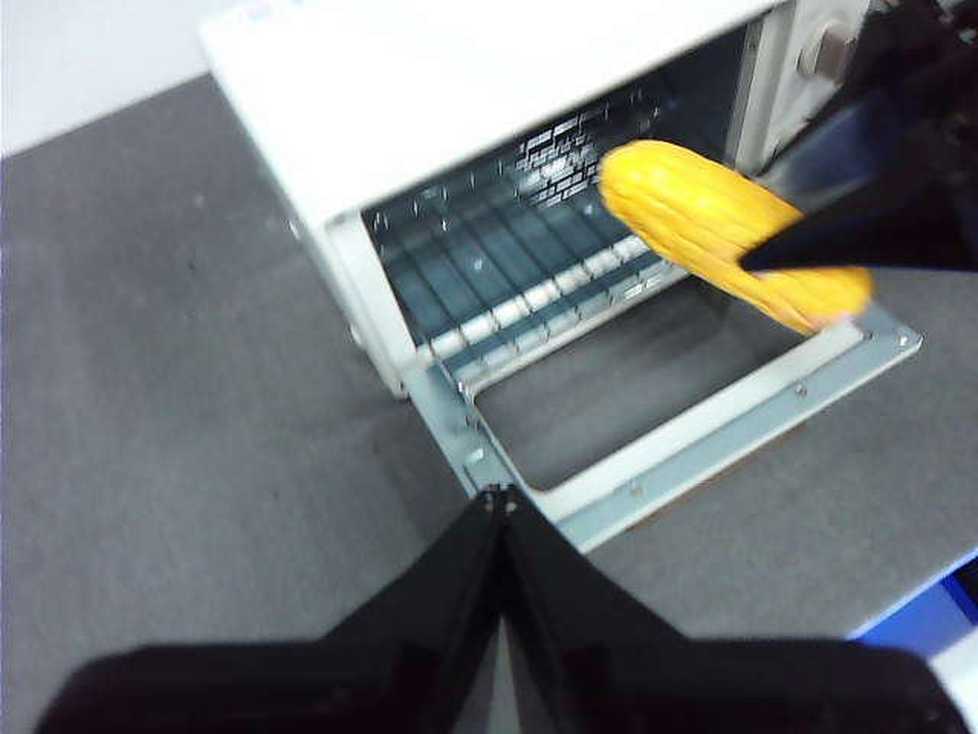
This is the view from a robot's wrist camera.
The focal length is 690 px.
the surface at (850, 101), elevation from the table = 23.9 centimeters.
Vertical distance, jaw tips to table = 31.0 centimeters.
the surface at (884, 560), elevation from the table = 0.0 centimeters.
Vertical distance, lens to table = 43.0 centimeters.
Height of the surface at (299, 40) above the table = 20.4 centimeters.
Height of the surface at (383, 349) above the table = 7.3 centimeters.
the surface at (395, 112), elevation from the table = 20.6 centimeters.
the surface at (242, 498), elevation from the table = 0.0 centimeters.
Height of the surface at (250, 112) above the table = 20.5 centimeters.
